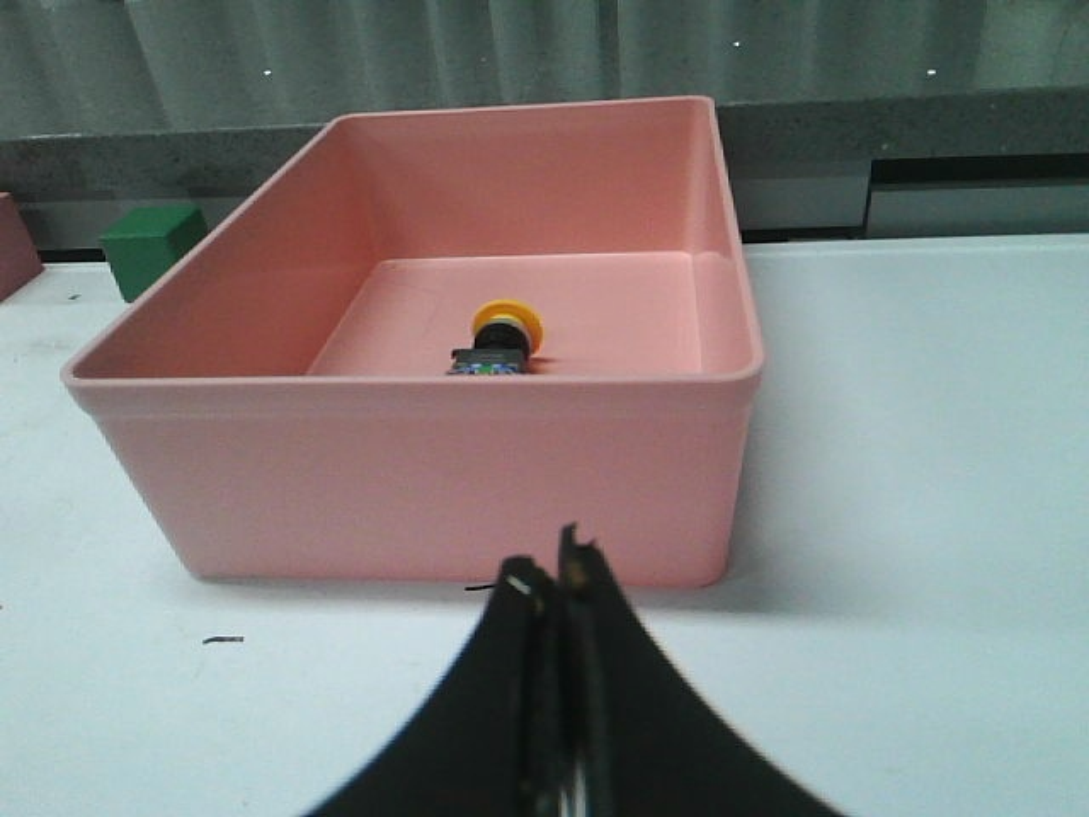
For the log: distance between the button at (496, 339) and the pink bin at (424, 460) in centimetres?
14.4 cm.
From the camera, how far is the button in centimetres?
42.5 cm.
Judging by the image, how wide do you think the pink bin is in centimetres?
23.7 cm.
